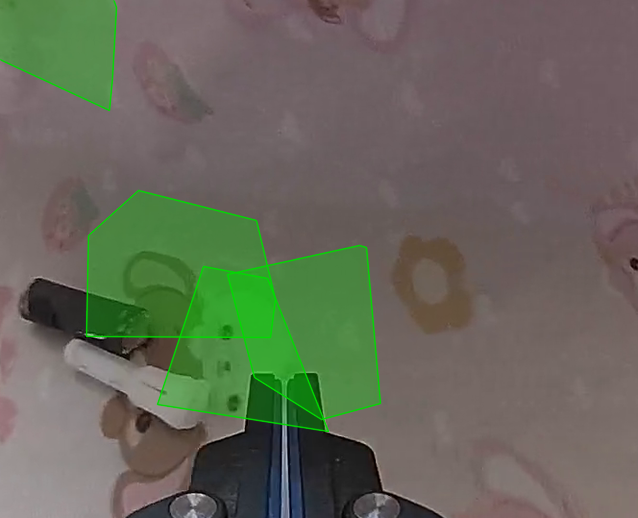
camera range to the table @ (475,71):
6.1 inches
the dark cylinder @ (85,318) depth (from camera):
7.4 inches
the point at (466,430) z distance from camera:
6.3 inches
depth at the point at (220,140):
7.8 inches
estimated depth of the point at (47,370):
7.5 inches
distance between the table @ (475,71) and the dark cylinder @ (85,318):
5.7 inches
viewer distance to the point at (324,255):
7.9 inches
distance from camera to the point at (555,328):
6.8 inches
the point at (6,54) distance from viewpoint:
7.9 inches
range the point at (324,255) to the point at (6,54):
5.9 inches
